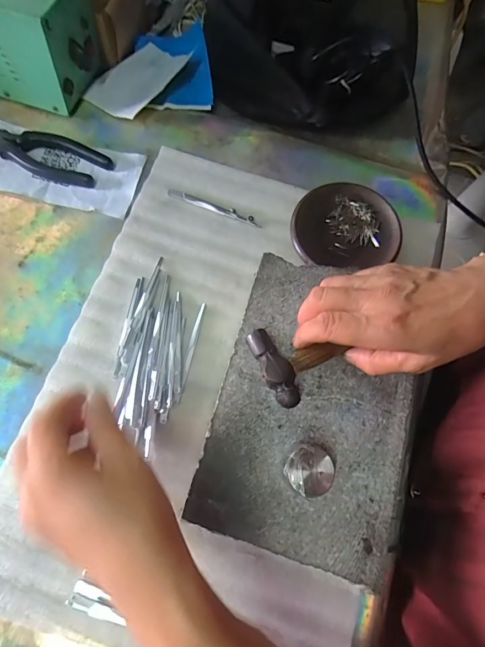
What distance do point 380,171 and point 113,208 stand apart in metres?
0.316

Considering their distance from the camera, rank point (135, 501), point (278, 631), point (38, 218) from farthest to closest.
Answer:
point (38, 218) → point (278, 631) → point (135, 501)

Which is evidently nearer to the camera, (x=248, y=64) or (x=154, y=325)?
(x=154, y=325)

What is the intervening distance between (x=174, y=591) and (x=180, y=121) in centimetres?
46.3

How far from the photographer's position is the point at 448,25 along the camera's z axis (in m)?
0.660

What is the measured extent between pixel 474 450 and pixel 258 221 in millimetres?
291

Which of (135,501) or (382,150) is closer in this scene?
(135,501)

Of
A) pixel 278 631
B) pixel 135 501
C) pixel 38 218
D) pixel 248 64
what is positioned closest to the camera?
pixel 135 501

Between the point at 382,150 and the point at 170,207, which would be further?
the point at 382,150

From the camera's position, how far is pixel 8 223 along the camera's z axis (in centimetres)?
40.1

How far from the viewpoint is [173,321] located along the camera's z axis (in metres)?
0.362

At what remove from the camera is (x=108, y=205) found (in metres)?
0.410

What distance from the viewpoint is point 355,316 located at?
0.256 m

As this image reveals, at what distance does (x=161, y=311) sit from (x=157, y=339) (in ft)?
0.099

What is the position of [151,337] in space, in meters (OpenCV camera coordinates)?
(-0.086, 0.014, 0.350)

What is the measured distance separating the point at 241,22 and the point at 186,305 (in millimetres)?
327

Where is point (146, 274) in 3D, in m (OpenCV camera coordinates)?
(-0.099, -0.050, 0.385)

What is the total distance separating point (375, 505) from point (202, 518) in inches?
5.09

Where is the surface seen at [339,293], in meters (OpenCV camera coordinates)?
(0.069, -0.021, 0.269)

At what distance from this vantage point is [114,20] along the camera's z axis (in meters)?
0.446

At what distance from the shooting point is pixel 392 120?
463mm

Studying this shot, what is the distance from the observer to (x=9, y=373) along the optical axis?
344mm

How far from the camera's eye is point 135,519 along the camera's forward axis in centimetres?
18.0
